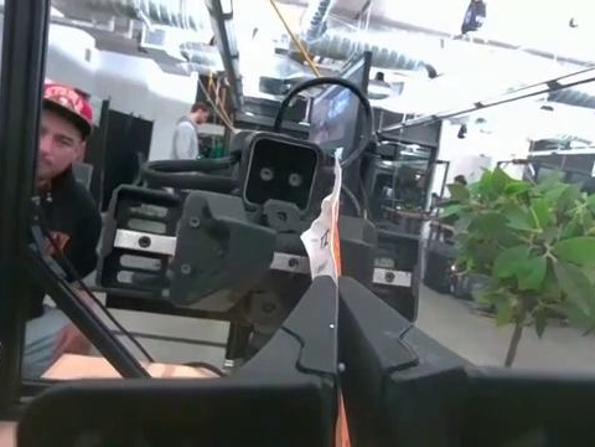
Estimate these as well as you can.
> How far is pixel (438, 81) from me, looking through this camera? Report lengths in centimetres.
486.2 centimetres
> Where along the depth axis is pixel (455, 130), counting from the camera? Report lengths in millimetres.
5126 millimetres
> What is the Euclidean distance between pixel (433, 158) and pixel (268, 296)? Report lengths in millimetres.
5396 millimetres
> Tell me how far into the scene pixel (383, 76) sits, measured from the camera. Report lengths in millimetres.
4731 millimetres
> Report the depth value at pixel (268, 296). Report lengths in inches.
8.9 inches
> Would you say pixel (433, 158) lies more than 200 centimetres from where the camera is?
yep
